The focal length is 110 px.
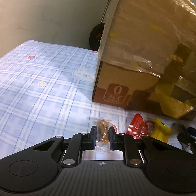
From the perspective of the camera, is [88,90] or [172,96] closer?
[172,96]

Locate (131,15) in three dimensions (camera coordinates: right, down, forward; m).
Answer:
(0.039, -0.103, 0.107)

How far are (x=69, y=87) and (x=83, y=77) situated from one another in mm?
52

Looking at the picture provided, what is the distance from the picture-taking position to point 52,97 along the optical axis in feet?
0.679

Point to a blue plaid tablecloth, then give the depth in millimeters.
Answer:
(29,90), 206 millimeters

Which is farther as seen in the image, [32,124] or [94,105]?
[94,105]

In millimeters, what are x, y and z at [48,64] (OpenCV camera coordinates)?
(-142, -96, 288)

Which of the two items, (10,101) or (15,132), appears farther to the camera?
(10,101)

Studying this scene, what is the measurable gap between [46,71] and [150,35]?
0.247 meters

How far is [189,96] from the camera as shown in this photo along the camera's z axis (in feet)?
0.560

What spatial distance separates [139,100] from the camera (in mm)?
207

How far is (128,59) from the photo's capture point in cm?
15.1

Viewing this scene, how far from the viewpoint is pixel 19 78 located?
0.221 metres

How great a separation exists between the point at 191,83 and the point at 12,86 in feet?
1.227

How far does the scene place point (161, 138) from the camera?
0.171 metres

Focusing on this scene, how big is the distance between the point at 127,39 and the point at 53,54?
29.1 cm

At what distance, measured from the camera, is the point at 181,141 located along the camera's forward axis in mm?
173

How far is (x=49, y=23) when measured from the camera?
0.784 meters
